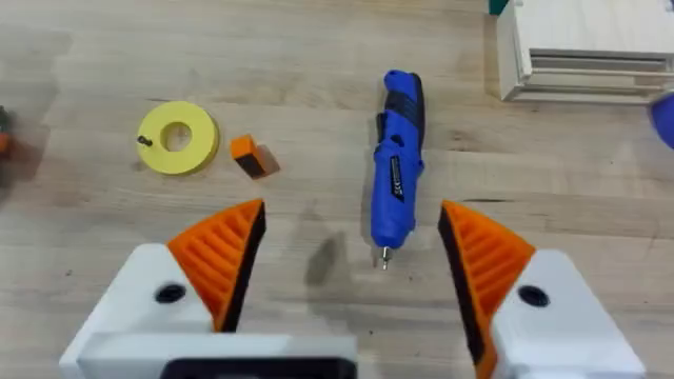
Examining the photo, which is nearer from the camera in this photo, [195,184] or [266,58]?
[195,184]

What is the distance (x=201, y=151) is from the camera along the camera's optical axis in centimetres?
43.9

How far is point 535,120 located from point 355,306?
0.306m

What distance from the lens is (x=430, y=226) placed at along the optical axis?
43.6 centimetres

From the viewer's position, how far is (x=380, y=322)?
41.3cm

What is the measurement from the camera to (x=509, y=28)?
1.482 feet

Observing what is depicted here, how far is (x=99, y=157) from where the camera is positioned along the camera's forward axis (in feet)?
1.490

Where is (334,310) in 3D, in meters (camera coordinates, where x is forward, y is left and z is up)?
(0.416, 0.007, -0.137)

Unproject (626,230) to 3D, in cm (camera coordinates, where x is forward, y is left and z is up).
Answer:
(43.5, -32.2, -5.3)

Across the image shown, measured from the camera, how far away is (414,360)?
1.329 feet

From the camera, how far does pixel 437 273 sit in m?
0.425

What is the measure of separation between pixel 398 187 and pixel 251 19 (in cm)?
29.3

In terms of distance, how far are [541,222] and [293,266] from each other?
0.285 meters

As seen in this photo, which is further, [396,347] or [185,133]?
[185,133]

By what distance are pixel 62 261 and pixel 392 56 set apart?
1.480ft

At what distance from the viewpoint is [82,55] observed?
0.484 m

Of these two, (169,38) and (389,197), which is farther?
(169,38)

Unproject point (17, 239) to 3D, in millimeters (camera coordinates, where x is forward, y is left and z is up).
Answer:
(433, 364, -63)

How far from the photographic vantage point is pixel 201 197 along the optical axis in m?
0.444

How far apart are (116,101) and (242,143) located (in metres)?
0.213

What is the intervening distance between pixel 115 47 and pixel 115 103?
0.252 ft
